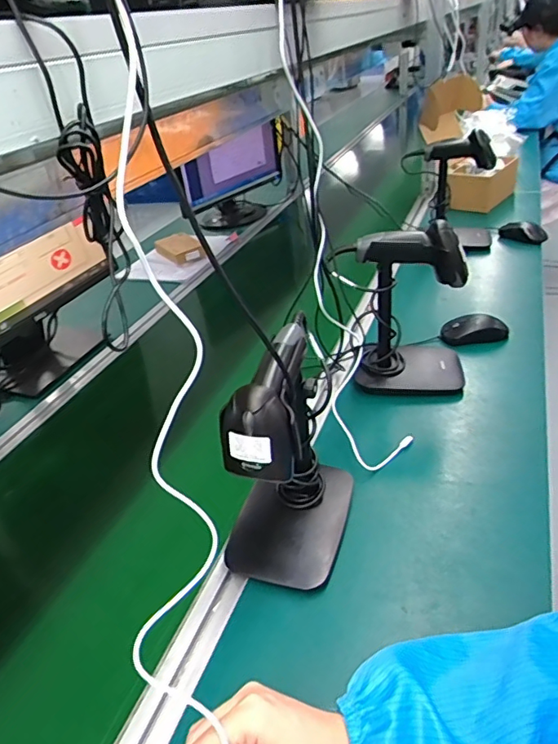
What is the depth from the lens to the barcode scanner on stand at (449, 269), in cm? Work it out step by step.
Edges: (436, 220), (433, 395)
True span parallel to the image plane ≈ 25.6 cm
Span in the image = √((436 − 433)² + (395 − 220)²) = 175 px
Focal length ≈ 520 px
Distance = focal length × true span ÷ span in the image = 520 × 25.6 ÷ 175 = 76.1 cm
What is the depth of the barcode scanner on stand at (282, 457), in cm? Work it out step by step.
Edges: (298, 315), (308, 592)
True span parallel to the image plane ≈ 29.2 cm
Span in the image = √((308 − 298)² + (592 − 315)²) = 277 px
Distance = focal length × true span ÷ span in the image = 520 × 29.2 ÷ 277 = 54.8 cm
